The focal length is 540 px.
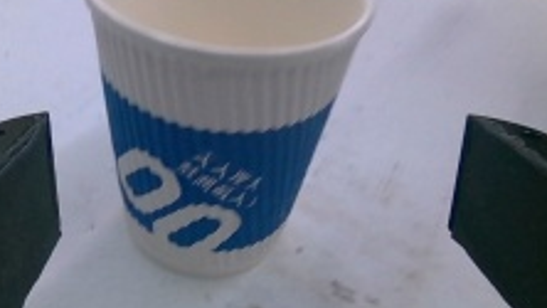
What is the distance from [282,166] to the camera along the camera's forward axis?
0.478ft

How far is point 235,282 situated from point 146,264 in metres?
0.030

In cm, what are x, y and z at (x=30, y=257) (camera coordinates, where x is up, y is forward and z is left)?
(-1.9, 9.2, 4.4)

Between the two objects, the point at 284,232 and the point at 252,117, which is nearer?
the point at 252,117

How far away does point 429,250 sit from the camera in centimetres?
20.3

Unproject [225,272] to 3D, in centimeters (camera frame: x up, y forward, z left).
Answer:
(-3.9, 17.5, 1.6)

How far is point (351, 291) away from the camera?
18.1cm

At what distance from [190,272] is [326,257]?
48mm

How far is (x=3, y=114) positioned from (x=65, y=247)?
8.4 centimetres

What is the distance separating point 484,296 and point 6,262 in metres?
0.159

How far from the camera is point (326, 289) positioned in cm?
18.1

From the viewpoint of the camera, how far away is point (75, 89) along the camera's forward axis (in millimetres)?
244

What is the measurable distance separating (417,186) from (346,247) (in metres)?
0.051

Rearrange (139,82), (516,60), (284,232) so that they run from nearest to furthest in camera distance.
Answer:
(139,82) < (284,232) < (516,60)

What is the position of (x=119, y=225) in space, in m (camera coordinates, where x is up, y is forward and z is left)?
(-0.026, 0.186, 0.055)

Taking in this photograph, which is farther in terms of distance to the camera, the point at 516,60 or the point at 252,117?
the point at 516,60

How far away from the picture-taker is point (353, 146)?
9.59 inches

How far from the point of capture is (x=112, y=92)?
13.2 centimetres

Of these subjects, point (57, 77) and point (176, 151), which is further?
point (57, 77)

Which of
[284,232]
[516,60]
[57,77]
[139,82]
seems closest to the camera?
[139,82]

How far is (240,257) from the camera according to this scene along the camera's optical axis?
0.560 ft

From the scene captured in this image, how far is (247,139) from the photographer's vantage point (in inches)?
5.08

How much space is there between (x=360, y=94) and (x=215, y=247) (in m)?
0.143
